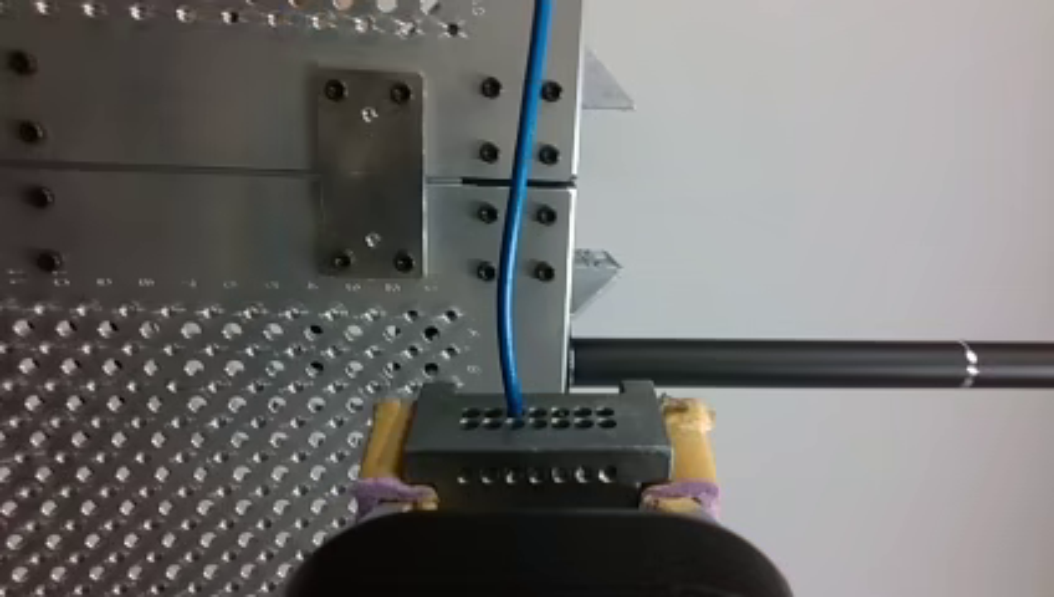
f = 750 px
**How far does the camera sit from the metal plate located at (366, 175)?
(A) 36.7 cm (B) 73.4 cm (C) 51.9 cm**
A

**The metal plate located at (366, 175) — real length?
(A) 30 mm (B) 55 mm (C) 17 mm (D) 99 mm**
D

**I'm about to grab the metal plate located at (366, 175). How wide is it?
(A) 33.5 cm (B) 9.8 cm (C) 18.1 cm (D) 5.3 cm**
D

